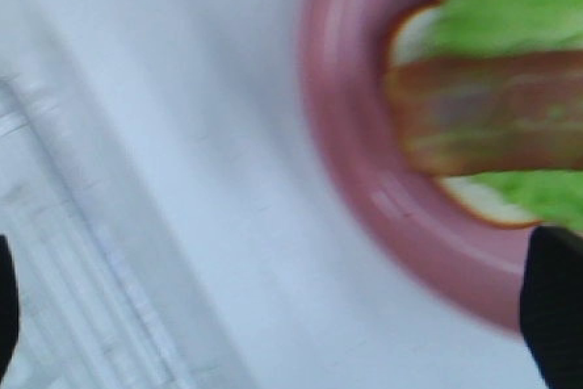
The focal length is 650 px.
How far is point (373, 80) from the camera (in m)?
0.265
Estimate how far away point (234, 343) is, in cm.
28.3
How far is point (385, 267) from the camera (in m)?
0.275
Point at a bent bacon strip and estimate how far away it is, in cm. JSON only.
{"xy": [577, 109], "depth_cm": 23.1}
